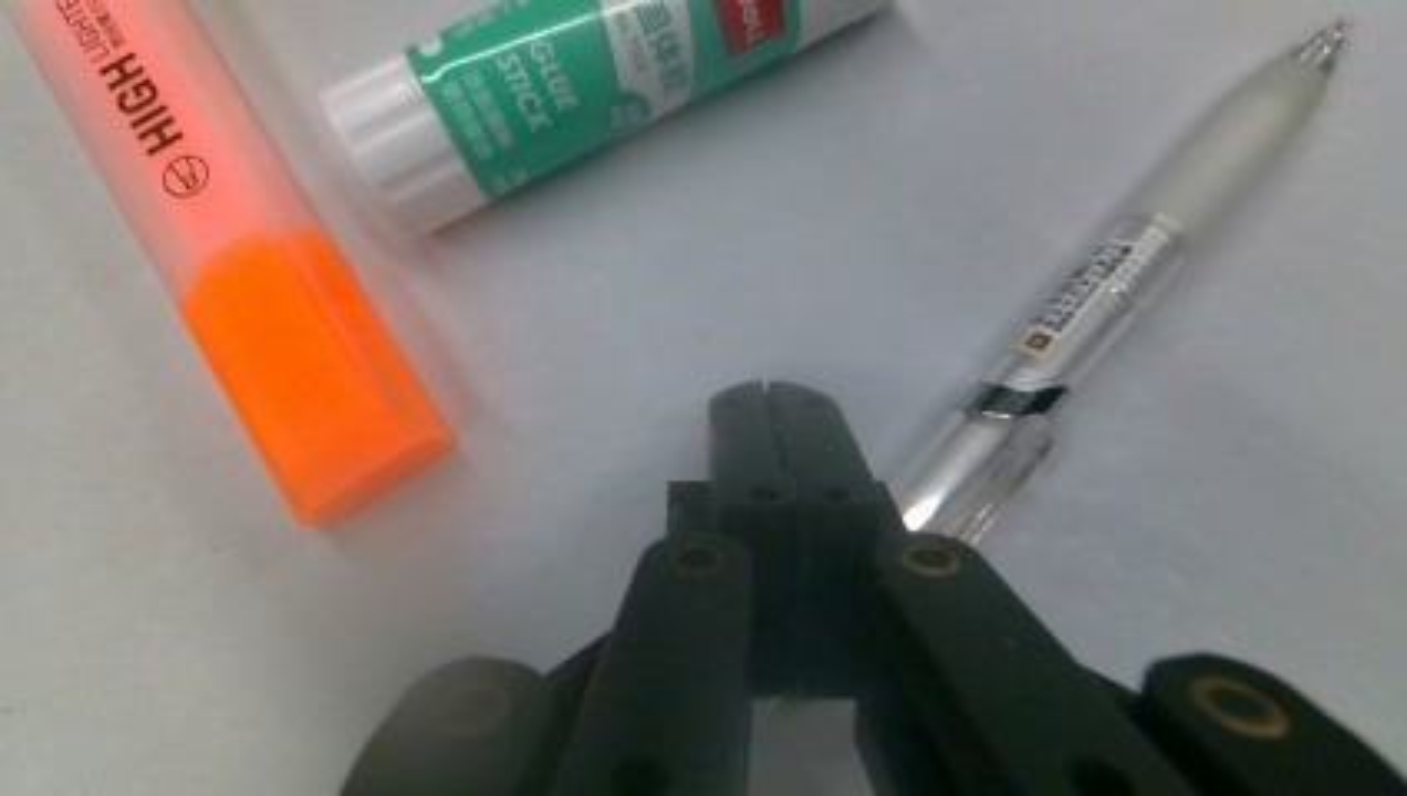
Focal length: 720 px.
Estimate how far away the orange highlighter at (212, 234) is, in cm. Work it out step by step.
Actual size ≈ 2.4 cm
Edges: (157, 267), (298, 186)
Size in pixels = √((298 − 157)² + (267 − 186)²) = 163 px
Depth = focal length × actual size ÷ size in pixels = 720 × 2.4 ÷ 163 = 10.6 cm
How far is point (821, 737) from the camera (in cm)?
9.8
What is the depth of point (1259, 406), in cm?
11.2
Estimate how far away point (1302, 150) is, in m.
0.12
